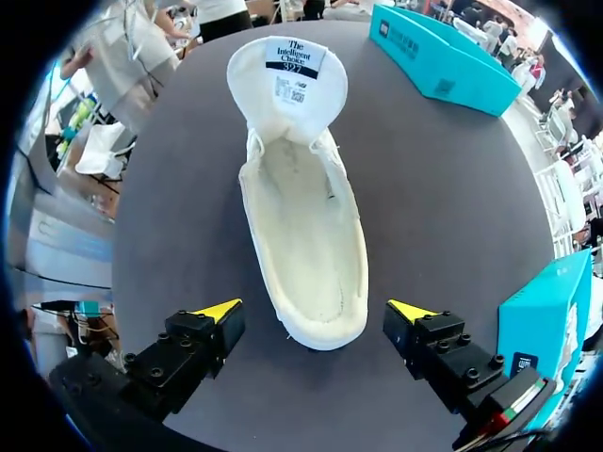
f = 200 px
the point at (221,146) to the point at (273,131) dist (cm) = 15.8
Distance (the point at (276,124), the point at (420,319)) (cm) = 16.7
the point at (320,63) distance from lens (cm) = 8.7
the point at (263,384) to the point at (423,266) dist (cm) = 24.2
